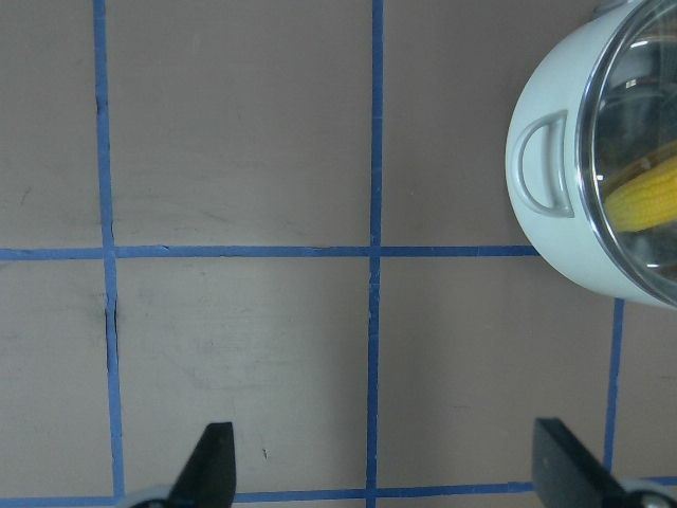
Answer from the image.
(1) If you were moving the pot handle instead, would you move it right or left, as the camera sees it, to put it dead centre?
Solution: left
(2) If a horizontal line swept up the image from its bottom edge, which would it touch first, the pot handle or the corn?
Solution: the corn
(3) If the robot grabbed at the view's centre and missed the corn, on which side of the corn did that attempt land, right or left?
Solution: left
